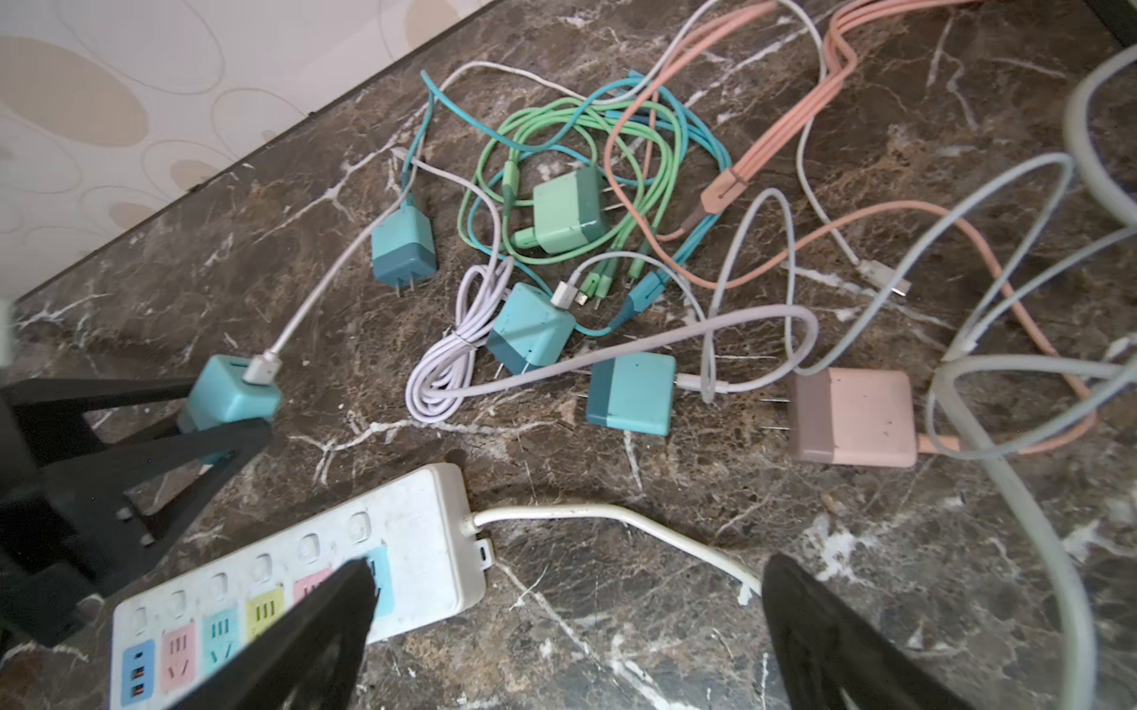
[INFO] deeper of the teal adapter located at (633, 380) and the green adapter located at (570, 223): the green adapter
[INFO] the teal adapter located at (633, 380) measured width: 0.044 m
[INFO] the teal plug located at (404, 262) - width: 0.047 m
[INFO] lens-to-teal plug located at (404, 262) distance: 0.288 m
